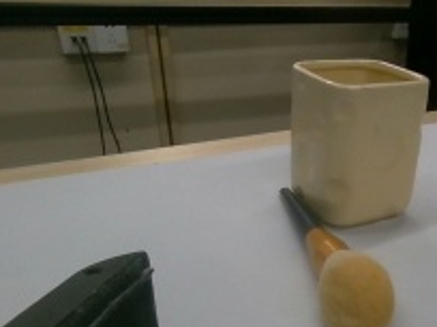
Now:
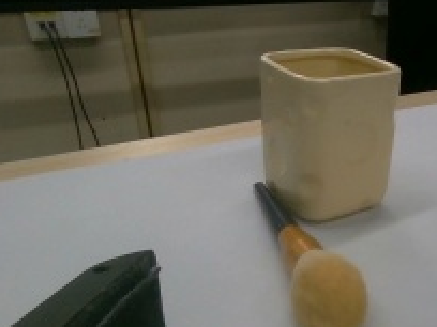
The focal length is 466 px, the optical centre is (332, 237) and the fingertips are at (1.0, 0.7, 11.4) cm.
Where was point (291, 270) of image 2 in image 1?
[318, 270]
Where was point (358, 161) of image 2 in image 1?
[386, 167]
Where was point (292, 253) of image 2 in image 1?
[319, 254]
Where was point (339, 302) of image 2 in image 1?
[368, 300]
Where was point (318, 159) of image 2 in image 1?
[346, 164]
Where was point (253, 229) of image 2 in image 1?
[279, 232]
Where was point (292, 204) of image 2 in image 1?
[318, 208]
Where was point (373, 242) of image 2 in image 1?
[399, 247]
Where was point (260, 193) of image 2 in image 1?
[286, 198]
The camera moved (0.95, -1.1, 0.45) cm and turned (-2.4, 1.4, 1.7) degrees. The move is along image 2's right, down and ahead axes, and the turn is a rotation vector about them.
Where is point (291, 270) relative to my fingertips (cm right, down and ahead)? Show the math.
Same point in image 1: (318, 270)
Lens distortion: small
With the camera's turn undone = (318, 270) rotated by (2.4, -1.4, -1.7) degrees = (307, 251)
Parallax in y = 251 − 270 = -19 px
Pixels from centre = 251 − 237 = 14 px
Depth = (focal length × move down − pixels from centre × move ahead) / parallax = (466 × (-1.1) − 14 × 0.45) / (-19) = (-512.6 − 6.3) / (-19) = -518.9 / (-19) = 27.3 cm
Right of the camera = (x − centre x) × depth / focal length = (291 − 332) × 27.3 / 466 = -2.4 cm
Down from the camera = (y − centre y) × depth / focal length = (270 − 237) × 27.3 / 466 = 1.9 cm
Offset = (right, down, depth) − fingertips = (-2.4, 1.9, 27.3) − (1.0, 0.7, 11.4) = (-3.4, 1.2, 15.9) cm
Between the fingers? no
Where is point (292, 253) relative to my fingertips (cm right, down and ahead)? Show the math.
Same point in image 1: (319, 254)
Lens distortion: small
With the camera's turn undone = (319, 254) rotated by (2.4, -1.4, -1.7) degrees = (308, 235)
Parallax in y = 235 − 253 = -18 px
Pixels from centre = 235 − 237 = -2 px
Depth = (focal length × move down − pixels from centre × move ahead) / parallax = (466 × (-1.1) − (-2) × 0.45) / (-18) = (-512.6 − (-0.9)) / (-18) = -511.7 / (-18) = 28.4 cm
Right of the camera = (x − centre x) × depth / focal length = (292 − 332) × 28.4 / 466 = -2.4 cm
Down from the camera = (y − centre y) × depth / focal length = (253 − 237) × 28.4 / 466 = 1.0 cm
Offset = (right, down, depth) − fingertips = (-2.4, 1.0, 28.4) − (1.0, 0.7, 11.4) = (-3.4, 0.3, 17.0) cm
Between the fingers? no
